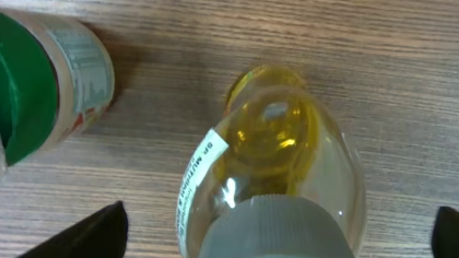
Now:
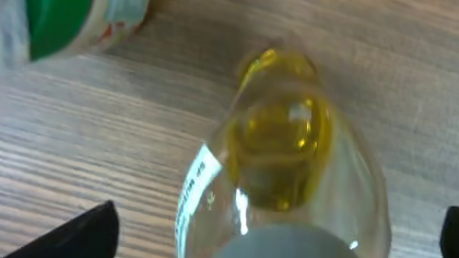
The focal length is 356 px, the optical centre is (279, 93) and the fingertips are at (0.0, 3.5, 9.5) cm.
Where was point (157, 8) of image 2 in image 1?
[124, 84]
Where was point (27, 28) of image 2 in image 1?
[1, 144]
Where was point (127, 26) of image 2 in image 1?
[97, 109]
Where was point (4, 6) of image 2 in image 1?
out of view
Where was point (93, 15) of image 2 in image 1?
[61, 113]
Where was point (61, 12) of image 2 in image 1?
[30, 121]
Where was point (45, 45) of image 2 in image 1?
[19, 152]
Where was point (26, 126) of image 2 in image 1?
[20, 214]
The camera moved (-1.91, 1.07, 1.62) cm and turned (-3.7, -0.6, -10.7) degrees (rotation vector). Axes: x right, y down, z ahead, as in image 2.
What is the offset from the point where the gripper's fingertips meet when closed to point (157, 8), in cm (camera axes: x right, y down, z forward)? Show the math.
Same point in image 1: (124, 84)
Lens distortion: small
Corrected for the turn = (124, 84) rotated by (3.7, 0.6, 10.7) degrees = (134, 33)
Disparity in y = 33 − 8 = 25 px
Pixels from centre = 33 − 93 = -60 px
Depth = (focal length × move down − pixels from centre × move ahead) / disparity = (356 × 1.07 − (-60) × 1.62) / 25 = (380.92 − (-97.2)) / 25 = 478.12 / 25 = 19.1 cm
Right of the camera = (x − centre x) × depth / focal length = (157 − 279) × 19.1 / 356 = -6.5 cm
Down from the camera = (y − centre y) × depth / focal length = (8 − 93) × 19.1 / 356 = -4.6 cm
From the fingertips = (right, down, depth) − fingertips = (-6.5, -4.6, 19.1) − (0.0, 3.5, 9.5) = (-6.5, -8.1, 9.6) cm
Is that point where the fingertips would close? no
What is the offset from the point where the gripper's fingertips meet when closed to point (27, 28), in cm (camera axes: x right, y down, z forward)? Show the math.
Same point in image 1: (1, 144)
Lens distortion: small
Corrected for the turn = (1, 144) rotated by (3.7, 0.6, 10.7) degrees = (5, 69)
Disparity in y = 69 − 28 = 41 px
Pixels from centre = 69 − 93 = -24 px
Depth = (focal length × move down − pixels from centre × move ahead) / disparity = (356 × 1.07 − (-24) × 1.62) / 41 = (380.92 − (-38.88)) / 41 = 419.8 / 41 = 10.2 cm
Right of the camera = (x − centre x) × depth / focal length = (27 − 279) × 10.2 / 356 = -7.2 cm
Down from the camera = (y − centre y) × depth / focal length = (28 − 93) × 10.2 / 356 = -1.9 cm
From the fingertips = (right, down, depth) − fingertips = (-7.2, -1.9, 10.2) − (0.0, 3.5, 9.5) = (-7.2, -5.4, 0.7) cm
Is that point where the fingertips would close? no
